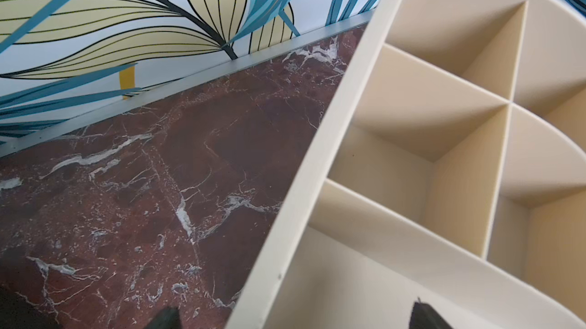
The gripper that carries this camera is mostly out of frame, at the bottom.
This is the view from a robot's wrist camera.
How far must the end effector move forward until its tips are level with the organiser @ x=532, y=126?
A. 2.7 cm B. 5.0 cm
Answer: B
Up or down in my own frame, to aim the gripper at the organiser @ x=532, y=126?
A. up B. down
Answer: A
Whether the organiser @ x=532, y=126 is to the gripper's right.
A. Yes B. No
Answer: A
